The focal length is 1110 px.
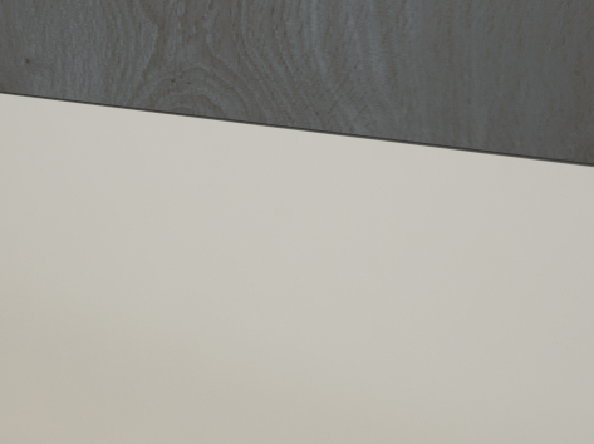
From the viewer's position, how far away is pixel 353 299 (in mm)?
328

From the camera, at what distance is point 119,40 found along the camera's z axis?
359 mm

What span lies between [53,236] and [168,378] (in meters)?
0.07

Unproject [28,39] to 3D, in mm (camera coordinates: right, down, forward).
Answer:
(-93, -64, 388)

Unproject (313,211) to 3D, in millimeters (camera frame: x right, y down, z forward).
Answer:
(5, -3, 328)

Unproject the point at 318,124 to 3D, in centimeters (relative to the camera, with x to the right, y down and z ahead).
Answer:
(1, -3, 32)

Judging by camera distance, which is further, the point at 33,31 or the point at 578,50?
the point at 33,31

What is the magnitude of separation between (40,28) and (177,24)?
0.21 ft

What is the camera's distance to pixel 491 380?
1.00 ft

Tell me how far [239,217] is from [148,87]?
2.1 inches

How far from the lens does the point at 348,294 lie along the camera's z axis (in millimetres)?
328

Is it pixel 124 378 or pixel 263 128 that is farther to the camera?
pixel 124 378

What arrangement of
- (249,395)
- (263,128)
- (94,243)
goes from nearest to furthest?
(263,128) < (249,395) < (94,243)

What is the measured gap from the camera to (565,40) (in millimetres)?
264

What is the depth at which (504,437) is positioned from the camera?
307 mm

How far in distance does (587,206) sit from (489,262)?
0.03m

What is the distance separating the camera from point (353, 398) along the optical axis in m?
0.34

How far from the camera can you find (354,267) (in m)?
0.32

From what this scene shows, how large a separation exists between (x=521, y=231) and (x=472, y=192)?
0.02 m

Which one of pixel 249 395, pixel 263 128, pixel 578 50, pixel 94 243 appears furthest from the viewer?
pixel 94 243

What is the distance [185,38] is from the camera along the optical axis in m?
0.34

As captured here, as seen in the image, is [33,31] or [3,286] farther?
[3,286]

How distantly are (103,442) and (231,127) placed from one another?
148mm
